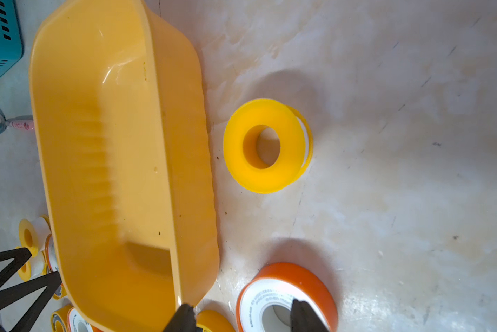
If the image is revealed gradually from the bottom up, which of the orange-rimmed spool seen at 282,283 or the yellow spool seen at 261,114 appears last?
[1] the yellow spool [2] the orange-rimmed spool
[1] the yellow spool
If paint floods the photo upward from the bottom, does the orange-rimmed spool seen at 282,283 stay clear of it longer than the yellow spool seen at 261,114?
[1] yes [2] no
[2] no
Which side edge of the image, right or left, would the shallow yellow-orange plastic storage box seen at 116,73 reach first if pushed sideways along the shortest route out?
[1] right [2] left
[2] left
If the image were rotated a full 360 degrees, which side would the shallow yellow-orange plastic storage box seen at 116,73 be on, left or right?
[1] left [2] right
[1] left
